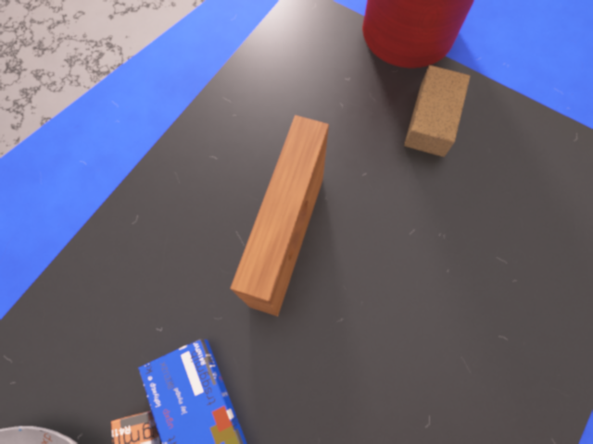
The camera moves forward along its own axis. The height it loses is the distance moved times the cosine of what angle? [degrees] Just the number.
19

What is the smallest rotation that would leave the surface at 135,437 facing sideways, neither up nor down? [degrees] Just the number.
90

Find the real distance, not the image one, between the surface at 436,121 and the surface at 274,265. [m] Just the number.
0.205

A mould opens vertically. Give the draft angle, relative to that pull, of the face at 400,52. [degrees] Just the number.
0

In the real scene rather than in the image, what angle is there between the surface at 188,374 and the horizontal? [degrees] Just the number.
0

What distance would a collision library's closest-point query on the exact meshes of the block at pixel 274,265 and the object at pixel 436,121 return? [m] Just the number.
0.083

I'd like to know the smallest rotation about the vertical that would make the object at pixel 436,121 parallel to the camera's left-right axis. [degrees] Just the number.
72

